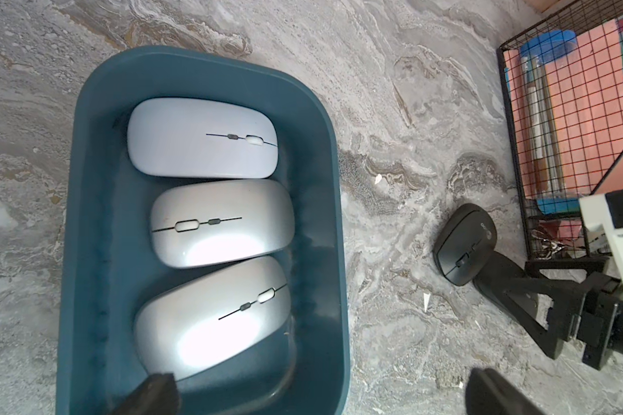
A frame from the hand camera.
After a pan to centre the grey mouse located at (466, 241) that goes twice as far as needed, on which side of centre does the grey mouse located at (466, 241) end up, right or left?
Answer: Left
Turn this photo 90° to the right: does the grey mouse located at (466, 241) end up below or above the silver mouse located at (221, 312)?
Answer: Below
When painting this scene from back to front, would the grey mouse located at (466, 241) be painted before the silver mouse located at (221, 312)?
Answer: Yes
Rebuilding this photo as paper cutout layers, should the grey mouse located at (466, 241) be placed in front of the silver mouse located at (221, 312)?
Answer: No
